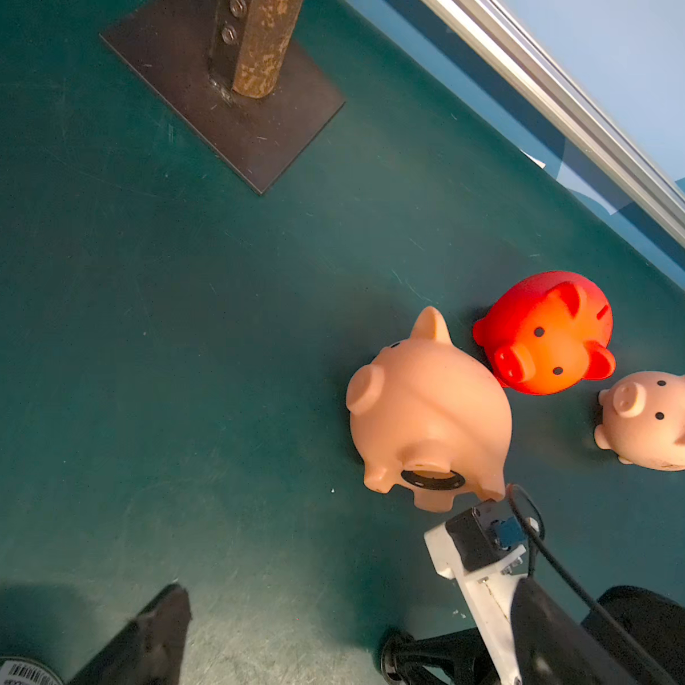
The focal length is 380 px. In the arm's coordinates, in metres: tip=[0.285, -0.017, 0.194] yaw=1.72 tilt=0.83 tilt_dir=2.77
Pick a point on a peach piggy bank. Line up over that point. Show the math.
Peach piggy bank: at (428, 405)
Going straight down, the gripper lands at: (216, 499)
Gap right in the image ≈ 0.107 m
Gap up in the image ≈ 0.055 m
Image right, in the arm's axes = (cos(yaw), sin(yaw)) = (cos(1.72), sin(1.72)) = (-0.149, 0.989)
Image up, in the arm's axes = (-sin(yaw), cos(yaw)) = (-0.989, -0.149)
Move = gap right · image right + gap up · image up = 0.107 · (-0.149, 0.989) + 0.055 · (-0.989, -0.149) = (-0.070, 0.098) m
Goal = tip + move = (0.285, -0.017) + (-0.070, 0.098) = (0.215, 0.081) m
Length of the move = √((-0.070)² + 0.098²) = 0.120 m
Lined up before moving (within 0.02 m)? 0.120 ≥ 0.02, so no
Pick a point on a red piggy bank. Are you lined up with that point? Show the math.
Red piggy bank: at (542, 334)
Going straight down, the gripper lands at: (216, 499)
Gap right in the image ≈ 0.244 m
Gap up in the image ≈ 0.120 m
Image right, in the arm's axes = (cos(yaw), sin(yaw)) = (cos(1.72), sin(1.72)) = (-0.149, 0.989)
Image up, in the arm's axes = (-sin(yaw), cos(yaw)) = (-0.989, -0.149)
Move = gap right · image right + gap up · image up = 0.244 · (-0.149, 0.989) + 0.120 · (-0.989, -0.149) = (-0.155, 0.223) m
Goal = tip + move = (0.285, -0.017) + (-0.155, 0.223) = (0.130, 0.206) m
Length of the move = √((-0.155)² + 0.223²) = 0.272 m
Lined up (within 0.02 m)? 0.272 ≥ 0.02, so no
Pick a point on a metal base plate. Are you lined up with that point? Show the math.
Metal base plate: at (257, 132)
Going straight down, the gripper lands at: (216, 499)
Gap right in the image ≈ 0.011 m
Gap up in the image ≈ 0.265 m
Image right, in the arm's axes = (cos(yaw), sin(yaw)) = (cos(1.72), sin(1.72)) = (-0.149, 0.989)
Image up, in the arm's axes = (-sin(yaw), cos(yaw)) = (-0.989, -0.149)
Move = gap right · image right + gap up · image up = 0.011 · (-0.149, 0.989) + 0.265 · (-0.989, -0.149) = (-0.264, -0.029) m
Goal = tip + move = (0.285, -0.017) + (-0.264, -0.029) = (0.021, -0.046) m
Length of the move = √((-0.264)² + (-0.029)²) = 0.266 m
Lined up (within 0.02 m)? 0.266 ≥ 0.02, so no
